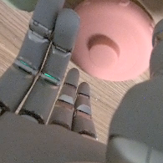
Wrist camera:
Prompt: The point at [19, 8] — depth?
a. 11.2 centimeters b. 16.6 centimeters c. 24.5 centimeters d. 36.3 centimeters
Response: b

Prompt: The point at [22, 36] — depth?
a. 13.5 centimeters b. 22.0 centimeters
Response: b

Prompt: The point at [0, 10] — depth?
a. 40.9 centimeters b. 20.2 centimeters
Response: b

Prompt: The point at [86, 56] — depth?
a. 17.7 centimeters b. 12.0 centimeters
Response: a

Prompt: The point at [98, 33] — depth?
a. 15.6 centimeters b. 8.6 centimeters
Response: a

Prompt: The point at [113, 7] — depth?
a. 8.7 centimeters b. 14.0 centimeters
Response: b

